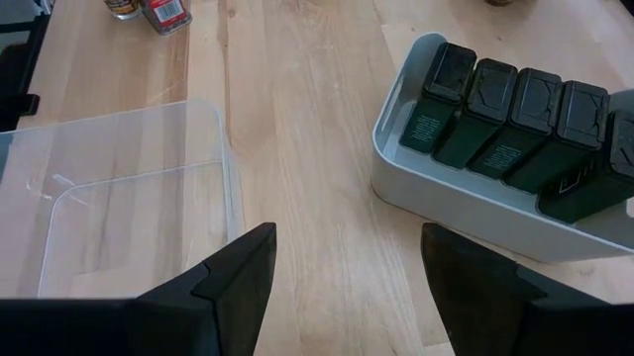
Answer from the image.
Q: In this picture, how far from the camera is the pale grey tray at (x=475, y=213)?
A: 0.233 meters.
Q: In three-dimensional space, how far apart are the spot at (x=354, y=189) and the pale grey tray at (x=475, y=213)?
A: 0.107 meters.
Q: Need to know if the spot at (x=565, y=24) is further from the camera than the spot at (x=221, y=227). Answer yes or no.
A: Yes.
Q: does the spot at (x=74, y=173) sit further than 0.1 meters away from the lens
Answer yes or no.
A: Yes.
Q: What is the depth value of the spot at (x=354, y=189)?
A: 0.301 meters.
